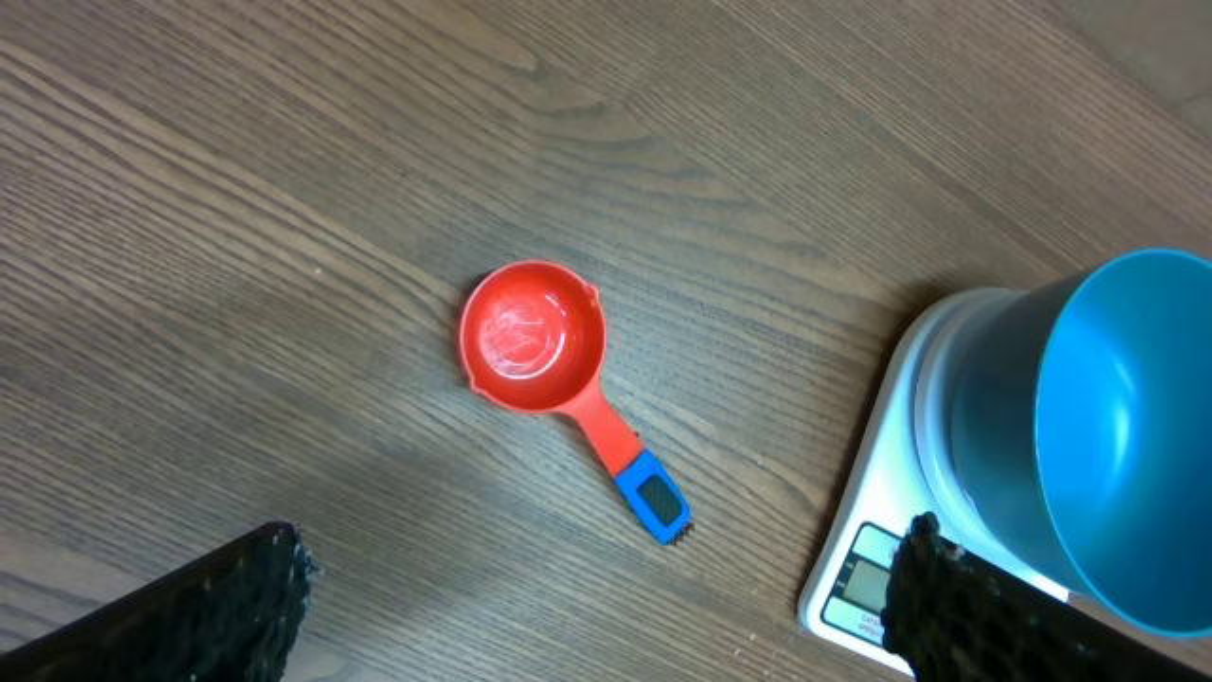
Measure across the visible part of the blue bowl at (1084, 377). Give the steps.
True size ≈ 12.9 cm
Edge pixels: (1080, 275), (1080, 590)
Apparent size = 590 - 275 = 315 px
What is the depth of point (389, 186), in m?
0.278
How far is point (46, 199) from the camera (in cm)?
24.0
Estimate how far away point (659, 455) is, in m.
0.304
